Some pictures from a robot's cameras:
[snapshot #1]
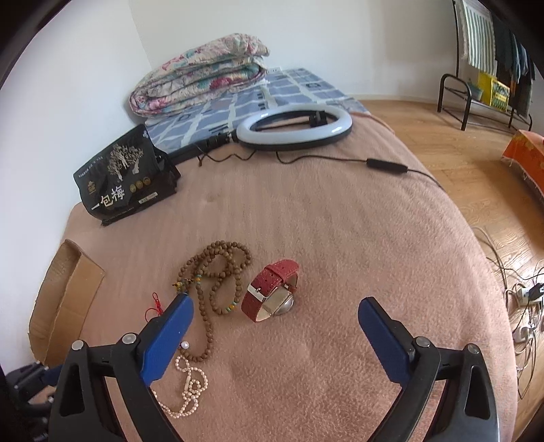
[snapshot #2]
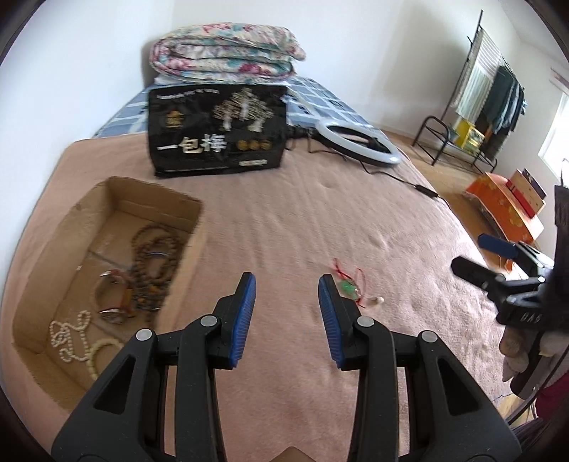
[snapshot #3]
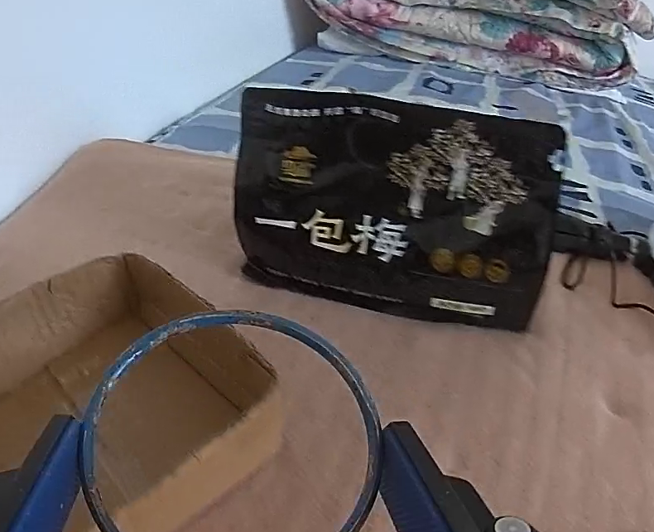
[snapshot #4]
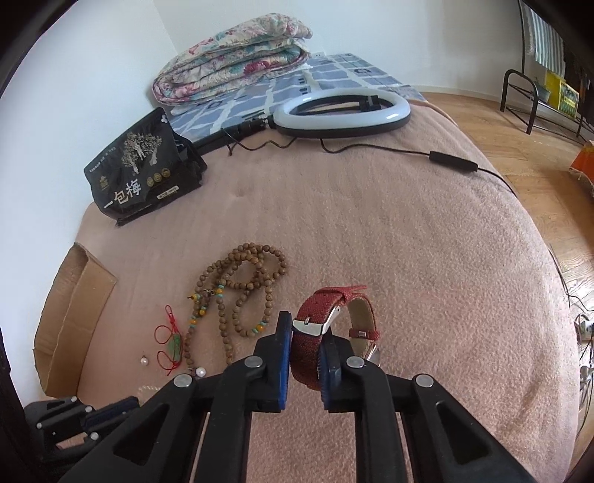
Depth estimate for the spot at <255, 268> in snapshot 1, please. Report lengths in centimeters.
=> I'd estimate 23.4 cm.
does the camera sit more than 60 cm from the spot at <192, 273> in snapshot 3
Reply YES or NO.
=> NO
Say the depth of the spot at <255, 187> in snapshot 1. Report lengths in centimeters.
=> 32.2 cm or so.
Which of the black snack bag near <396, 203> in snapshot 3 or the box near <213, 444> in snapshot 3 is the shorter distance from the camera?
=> the box
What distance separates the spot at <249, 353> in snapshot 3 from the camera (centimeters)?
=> Close to 26.1 cm.
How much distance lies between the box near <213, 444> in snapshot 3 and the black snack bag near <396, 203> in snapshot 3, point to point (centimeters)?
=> They're about 21.6 cm apart.
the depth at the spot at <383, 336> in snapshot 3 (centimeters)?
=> Somewhere near 36.4 cm.
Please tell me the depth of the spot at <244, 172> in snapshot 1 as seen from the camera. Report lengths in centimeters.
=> 35.6 cm.
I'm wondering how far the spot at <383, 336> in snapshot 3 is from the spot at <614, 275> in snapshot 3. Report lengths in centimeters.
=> Estimated: 24.8 cm.
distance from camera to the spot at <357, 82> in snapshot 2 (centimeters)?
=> Approximately 143.4 cm.
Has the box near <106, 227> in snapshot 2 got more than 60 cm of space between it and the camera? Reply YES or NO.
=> NO
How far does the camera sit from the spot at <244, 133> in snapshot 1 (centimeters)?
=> I'd say 38.1 cm.
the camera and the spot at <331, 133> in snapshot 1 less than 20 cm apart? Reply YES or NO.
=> NO
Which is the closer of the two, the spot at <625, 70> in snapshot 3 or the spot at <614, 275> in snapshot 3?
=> Going with the spot at <614, 275> in snapshot 3.
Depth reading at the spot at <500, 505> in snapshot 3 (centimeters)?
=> Its depth is about 25.7 cm.
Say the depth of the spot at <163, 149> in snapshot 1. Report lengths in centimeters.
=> The spot at <163, 149> in snapshot 1 sits about 56.8 cm away.
